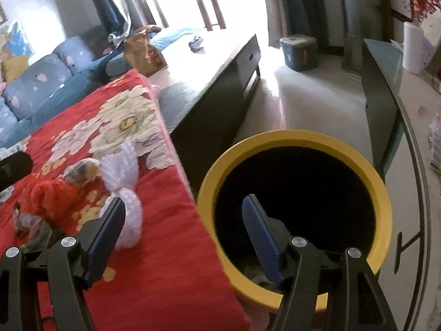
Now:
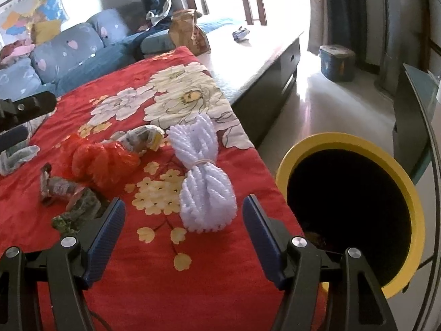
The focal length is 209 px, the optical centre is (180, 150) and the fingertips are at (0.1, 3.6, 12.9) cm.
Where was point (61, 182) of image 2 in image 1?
[26, 216]
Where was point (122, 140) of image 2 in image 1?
[66, 175]
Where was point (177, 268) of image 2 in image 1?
[105, 280]
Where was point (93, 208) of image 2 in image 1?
[47, 236]
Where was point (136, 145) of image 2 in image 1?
[77, 178]
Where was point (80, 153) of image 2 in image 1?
[35, 191]
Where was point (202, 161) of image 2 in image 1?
[118, 187]
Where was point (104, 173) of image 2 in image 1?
[53, 206]
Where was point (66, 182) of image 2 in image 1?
[29, 216]
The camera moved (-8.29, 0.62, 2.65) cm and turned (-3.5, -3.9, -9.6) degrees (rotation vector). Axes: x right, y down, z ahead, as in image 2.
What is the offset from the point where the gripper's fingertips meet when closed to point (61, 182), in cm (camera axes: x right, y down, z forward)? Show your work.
In image 1: (26, 216)
Lens distortion: too large to triangulate
Estimated depth ~ 26.2 cm
Right of the camera ~ -17.2 cm
Down from the camera ~ 4.6 cm
Offset = (right, down, depth) - fingertips = (-17.2, 4.6, 26.2) - (0.1, 3.6, 12.9) = (-17.3, 1.0, 13.3) cm
Would closing now pinch that exact spot? no
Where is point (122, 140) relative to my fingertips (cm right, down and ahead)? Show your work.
In image 1: (66, 175)
Lens distortion: too large to triangulate
Estimated depth ~ 27.3 cm
Right of the camera ~ -7.8 cm
Down from the camera ~ -1.4 cm
Offset = (right, down, depth) - fingertips = (-7.8, -1.4, 27.3) - (0.1, 3.6, 12.9) = (-7.9, -5.0, 14.4) cm
Would closing now pinch that exact spot? no
